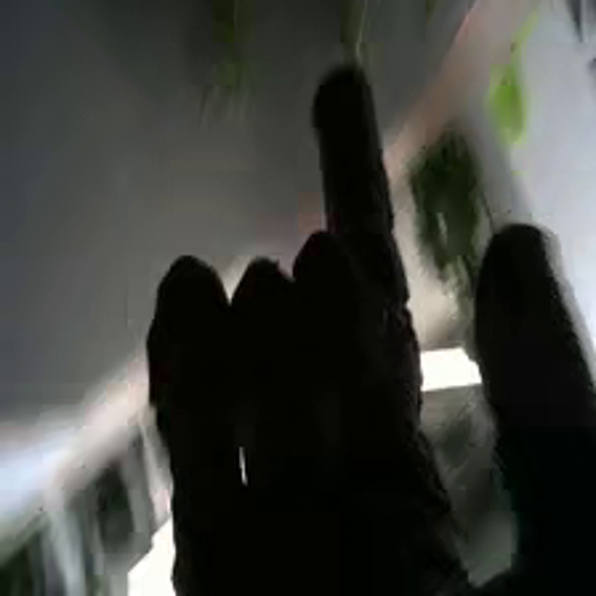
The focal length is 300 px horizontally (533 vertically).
### How far is the point at 214,38 from where the picture was taken in metres?
About 0.129 meters.

